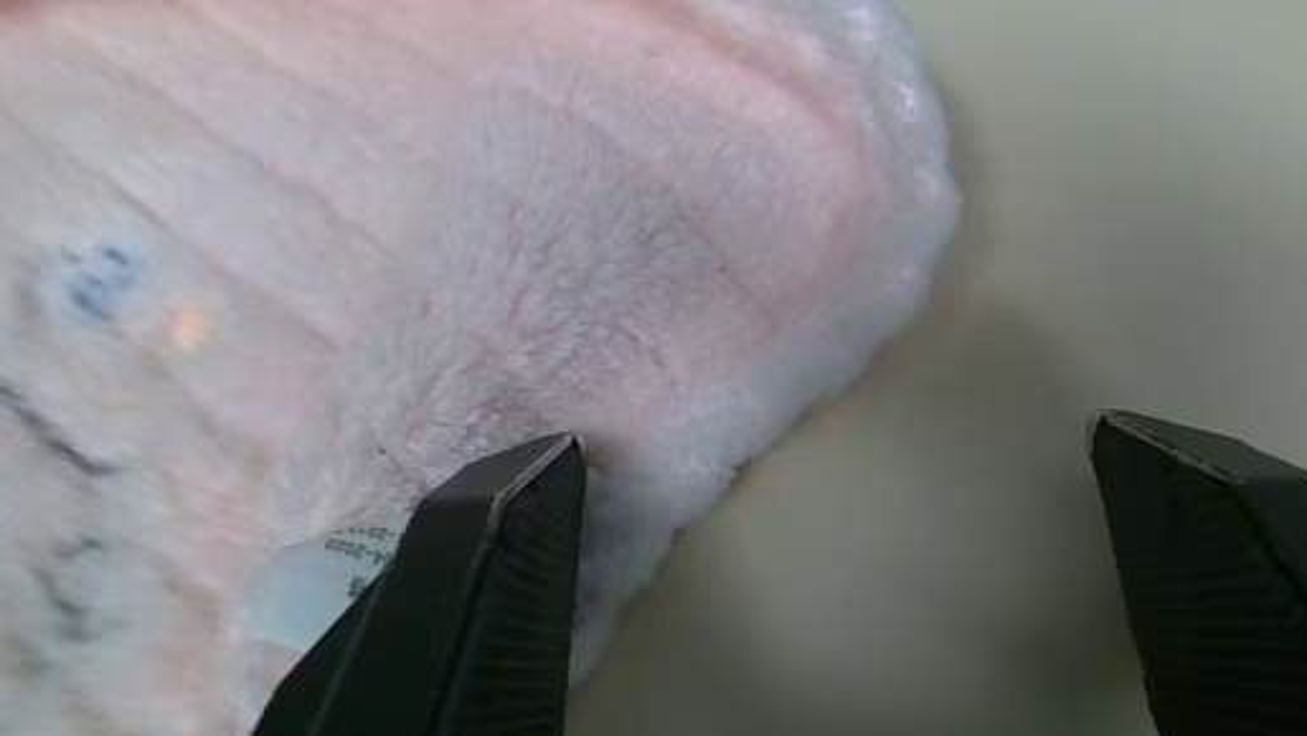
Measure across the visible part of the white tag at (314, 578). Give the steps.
Actual size ≈ 1.3 cm
Edges: (259, 641), (362, 525)
Size in pixels = √((362 − 259)² + (641 − 525)²) = 155 px
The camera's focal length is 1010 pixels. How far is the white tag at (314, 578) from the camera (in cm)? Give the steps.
Distance = focal length × actual size ÷ size in pixels = 1010 × 1.3 ÷ 155 = 8.5 cm
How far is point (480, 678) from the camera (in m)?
0.066
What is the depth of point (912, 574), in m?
0.100
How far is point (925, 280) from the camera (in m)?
0.105
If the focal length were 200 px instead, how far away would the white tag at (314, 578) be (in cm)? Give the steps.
Distance = focal length × actual size ÷ size in pixels = 200 × 1.3 ÷ 155 = 1.7 cm
